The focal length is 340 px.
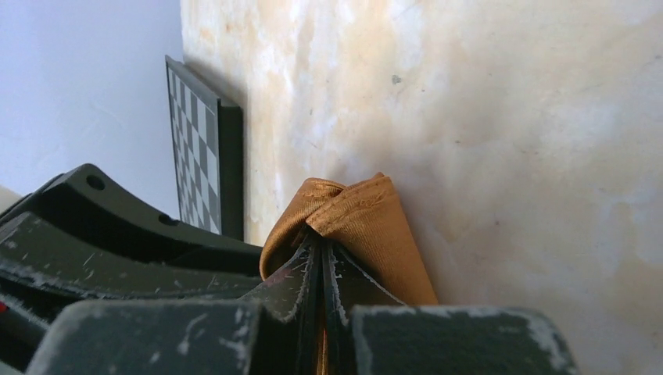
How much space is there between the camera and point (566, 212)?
73 mm

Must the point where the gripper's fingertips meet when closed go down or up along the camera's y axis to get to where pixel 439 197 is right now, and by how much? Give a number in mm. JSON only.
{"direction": "up", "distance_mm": 18}

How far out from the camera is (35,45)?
435 mm

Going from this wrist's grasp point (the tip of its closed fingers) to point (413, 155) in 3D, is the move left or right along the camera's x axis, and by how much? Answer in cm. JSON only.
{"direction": "right", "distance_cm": 3.1}

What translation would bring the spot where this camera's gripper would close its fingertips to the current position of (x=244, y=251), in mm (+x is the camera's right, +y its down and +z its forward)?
(-36, 8, 5)

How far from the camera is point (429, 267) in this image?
0.111 meters

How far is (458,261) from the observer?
10.0 cm

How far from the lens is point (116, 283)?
115 millimetres

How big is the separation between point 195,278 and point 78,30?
0.493 meters

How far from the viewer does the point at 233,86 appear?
0.927ft

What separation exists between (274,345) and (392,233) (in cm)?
7.2

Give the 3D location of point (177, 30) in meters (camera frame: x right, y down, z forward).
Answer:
(-0.229, -0.236, 0.496)

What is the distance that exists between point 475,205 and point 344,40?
0.085m

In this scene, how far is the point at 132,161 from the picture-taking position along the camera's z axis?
1.824ft

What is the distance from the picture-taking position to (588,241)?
7.0cm

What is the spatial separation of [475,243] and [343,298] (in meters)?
0.042

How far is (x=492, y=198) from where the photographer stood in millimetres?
87

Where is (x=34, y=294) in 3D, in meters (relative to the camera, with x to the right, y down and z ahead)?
(-0.094, 0.033, 0.106)

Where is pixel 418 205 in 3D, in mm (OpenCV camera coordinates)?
(29, 5, 111)

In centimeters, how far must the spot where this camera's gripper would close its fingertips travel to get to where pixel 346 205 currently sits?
4.4

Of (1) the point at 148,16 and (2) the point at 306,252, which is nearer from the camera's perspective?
(2) the point at 306,252

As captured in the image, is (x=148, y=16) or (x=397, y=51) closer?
(x=397, y=51)

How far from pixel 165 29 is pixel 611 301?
57.8cm

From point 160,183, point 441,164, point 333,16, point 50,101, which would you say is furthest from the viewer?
point 160,183

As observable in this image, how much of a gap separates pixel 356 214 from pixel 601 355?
0.221ft

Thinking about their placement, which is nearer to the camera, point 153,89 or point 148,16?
point 148,16

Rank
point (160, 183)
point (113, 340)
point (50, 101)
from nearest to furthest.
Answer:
1. point (113, 340)
2. point (50, 101)
3. point (160, 183)
